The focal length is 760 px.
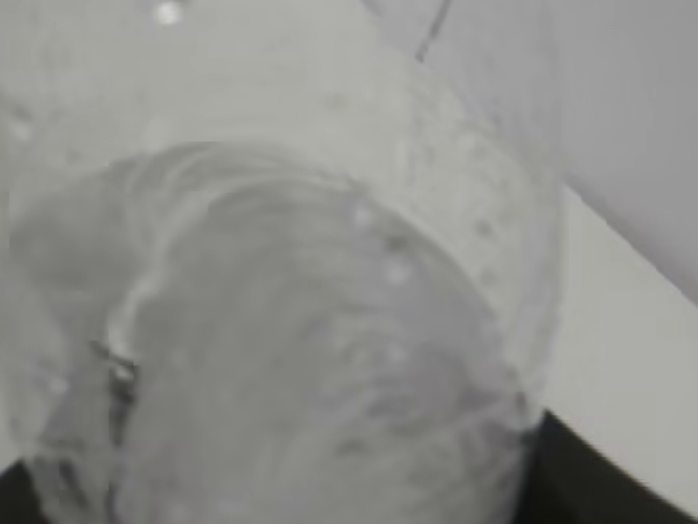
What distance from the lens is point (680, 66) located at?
1.366 ft

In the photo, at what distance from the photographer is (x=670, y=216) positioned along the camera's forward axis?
0.437 meters

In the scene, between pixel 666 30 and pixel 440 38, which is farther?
pixel 440 38

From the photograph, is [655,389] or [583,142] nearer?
[655,389]

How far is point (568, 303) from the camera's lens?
39.8cm

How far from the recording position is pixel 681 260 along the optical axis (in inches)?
17.22

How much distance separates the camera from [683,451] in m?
0.346

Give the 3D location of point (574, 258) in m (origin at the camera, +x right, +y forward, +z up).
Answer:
(0.126, 0.435, 0.002)

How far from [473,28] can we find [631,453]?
28.1cm

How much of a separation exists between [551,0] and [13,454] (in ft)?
1.273

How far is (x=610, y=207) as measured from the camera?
0.462 meters

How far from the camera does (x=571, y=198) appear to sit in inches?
18.84

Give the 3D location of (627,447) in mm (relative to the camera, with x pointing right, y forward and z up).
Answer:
(117, 334, -78)

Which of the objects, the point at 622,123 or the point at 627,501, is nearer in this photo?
the point at 627,501

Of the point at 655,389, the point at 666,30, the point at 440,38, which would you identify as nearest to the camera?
the point at 655,389

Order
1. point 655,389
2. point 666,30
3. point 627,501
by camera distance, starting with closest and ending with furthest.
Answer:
point 627,501 → point 655,389 → point 666,30

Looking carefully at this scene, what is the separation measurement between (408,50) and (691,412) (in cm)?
27.8

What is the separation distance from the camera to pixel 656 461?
0.334 metres

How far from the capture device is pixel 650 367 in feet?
1.258

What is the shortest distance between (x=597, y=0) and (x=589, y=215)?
12.5cm

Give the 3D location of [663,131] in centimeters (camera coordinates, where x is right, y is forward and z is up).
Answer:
(17.2, 43.0, 7.2)

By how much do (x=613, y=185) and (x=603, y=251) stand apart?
0.129 ft

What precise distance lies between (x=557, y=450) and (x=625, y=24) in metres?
0.399
